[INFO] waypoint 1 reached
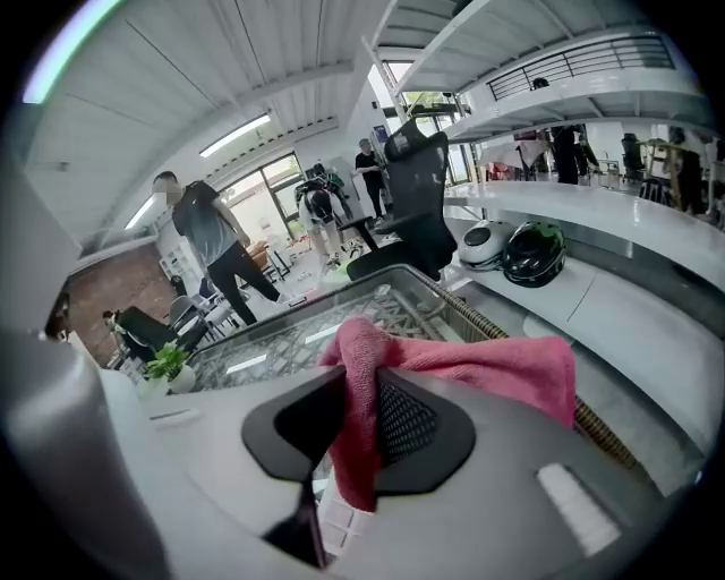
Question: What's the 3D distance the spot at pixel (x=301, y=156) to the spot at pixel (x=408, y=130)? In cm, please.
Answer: 368.6 cm

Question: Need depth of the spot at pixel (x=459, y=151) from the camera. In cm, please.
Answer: 419.0 cm

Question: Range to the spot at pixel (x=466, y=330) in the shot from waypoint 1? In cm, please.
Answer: 18.7 cm

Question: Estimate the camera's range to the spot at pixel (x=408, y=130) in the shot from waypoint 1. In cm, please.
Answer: 71.6 cm

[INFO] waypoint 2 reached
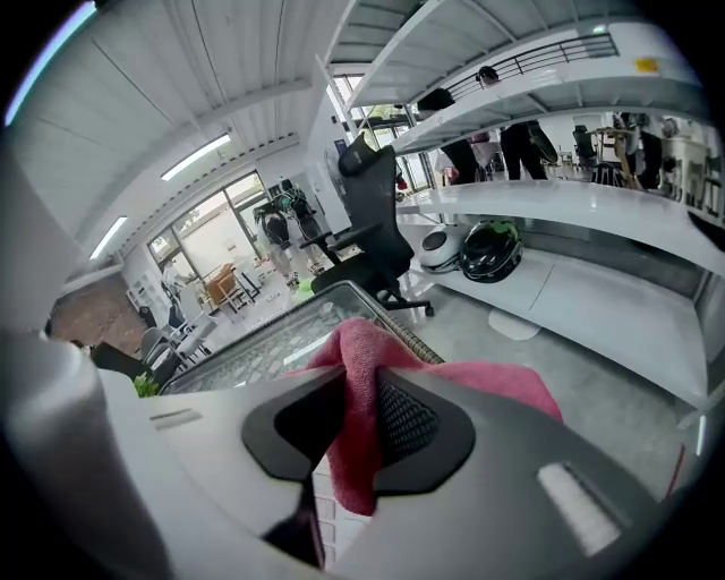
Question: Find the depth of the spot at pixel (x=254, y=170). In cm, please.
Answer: 320.8 cm

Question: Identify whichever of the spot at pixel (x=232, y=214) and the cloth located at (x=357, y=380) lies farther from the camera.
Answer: The spot at pixel (x=232, y=214)

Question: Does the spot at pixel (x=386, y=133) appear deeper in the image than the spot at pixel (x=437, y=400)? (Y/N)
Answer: Y

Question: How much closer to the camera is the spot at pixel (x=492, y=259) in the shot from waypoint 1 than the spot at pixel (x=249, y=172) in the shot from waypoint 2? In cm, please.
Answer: 233.6 cm

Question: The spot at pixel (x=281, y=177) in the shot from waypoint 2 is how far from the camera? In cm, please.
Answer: 333.1 cm

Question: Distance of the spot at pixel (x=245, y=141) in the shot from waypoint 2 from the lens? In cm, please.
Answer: 237.3 cm

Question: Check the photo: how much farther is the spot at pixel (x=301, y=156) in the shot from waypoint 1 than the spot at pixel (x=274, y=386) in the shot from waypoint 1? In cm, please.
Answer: 320.3 cm

